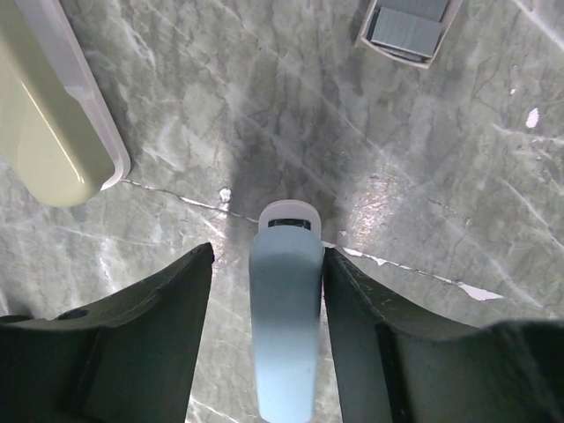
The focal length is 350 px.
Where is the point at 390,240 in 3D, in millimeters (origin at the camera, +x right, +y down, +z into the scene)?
(55, 13, 171)

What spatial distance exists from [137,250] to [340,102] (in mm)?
127

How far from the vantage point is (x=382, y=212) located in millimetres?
167

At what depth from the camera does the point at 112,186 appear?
0.172 meters

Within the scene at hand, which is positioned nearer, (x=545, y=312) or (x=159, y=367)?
(x=159, y=367)

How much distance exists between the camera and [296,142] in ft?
0.522

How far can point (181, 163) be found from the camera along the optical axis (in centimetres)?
16.6

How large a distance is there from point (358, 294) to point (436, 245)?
0.319 ft

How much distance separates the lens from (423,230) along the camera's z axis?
0.553 ft

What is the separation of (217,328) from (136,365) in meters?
0.125

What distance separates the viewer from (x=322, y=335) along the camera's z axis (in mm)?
192

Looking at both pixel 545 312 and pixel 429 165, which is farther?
pixel 545 312

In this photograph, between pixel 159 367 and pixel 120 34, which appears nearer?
pixel 159 367

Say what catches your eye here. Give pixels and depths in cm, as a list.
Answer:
- light-blue stapler (284, 307): 13.5 cm

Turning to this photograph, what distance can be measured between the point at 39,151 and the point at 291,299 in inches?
4.30

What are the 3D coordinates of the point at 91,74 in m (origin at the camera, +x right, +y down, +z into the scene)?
(-0.084, -0.062, 0.152)

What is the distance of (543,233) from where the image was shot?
165 millimetres

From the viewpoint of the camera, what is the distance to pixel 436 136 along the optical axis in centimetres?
15.4
